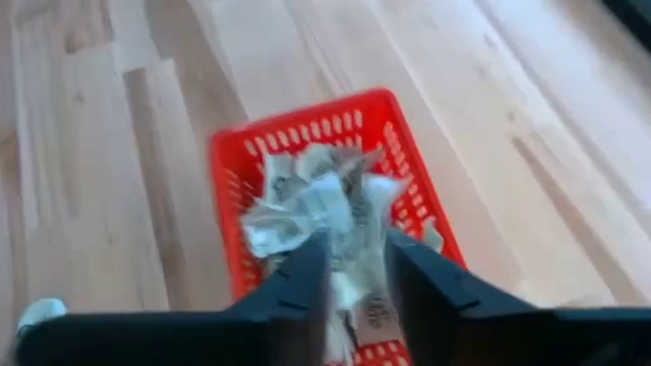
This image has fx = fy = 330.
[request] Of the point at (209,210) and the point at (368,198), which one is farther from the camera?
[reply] the point at (209,210)
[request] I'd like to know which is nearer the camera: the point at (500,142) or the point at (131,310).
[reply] the point at (131,310)
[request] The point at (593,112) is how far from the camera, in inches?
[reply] 10.0 inches
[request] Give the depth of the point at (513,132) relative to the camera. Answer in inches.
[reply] 9.8 inches
